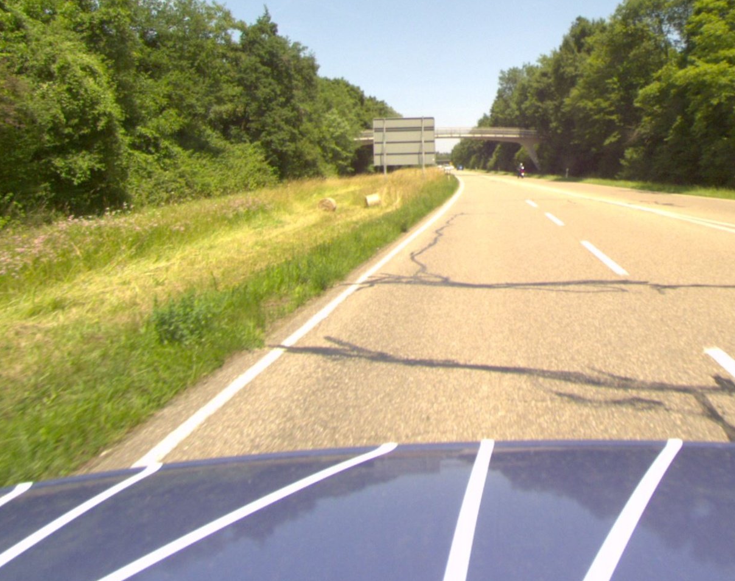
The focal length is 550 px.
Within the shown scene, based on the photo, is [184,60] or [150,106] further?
[184,60]

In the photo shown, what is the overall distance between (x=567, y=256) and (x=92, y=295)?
6.92 meters

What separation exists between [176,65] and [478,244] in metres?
30.6

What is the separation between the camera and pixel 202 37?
43.1 meters

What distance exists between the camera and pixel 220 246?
13394 mm

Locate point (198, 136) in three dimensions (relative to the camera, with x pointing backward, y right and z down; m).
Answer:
(-43.55, -12.13, -11.58)

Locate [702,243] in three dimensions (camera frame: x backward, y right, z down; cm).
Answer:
(-947, 630, -74)

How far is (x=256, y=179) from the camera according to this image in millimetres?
42128

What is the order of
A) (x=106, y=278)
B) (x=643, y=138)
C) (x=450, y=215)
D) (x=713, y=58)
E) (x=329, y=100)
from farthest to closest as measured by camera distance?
(x=329, y=100), (x=643, y=138), (x=713, y=58), (x=450, y=215), (x=106, y=278)

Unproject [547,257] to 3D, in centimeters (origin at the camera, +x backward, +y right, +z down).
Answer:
(-909, 308, -49)

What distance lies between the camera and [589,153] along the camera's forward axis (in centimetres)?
5065

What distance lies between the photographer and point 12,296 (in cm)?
870

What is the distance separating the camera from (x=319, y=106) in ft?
178

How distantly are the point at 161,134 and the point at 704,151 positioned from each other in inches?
1159

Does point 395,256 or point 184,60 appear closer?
point 395,256

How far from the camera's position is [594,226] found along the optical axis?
12.7 meters

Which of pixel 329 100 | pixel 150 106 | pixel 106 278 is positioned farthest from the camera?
pixel 329 100

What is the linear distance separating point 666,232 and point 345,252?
6929mm

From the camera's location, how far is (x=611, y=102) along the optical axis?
37675 millimetres

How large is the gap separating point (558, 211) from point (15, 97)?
15581 millimetres

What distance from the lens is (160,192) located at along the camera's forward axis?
27742mm

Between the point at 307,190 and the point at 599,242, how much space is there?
22756 millimetres
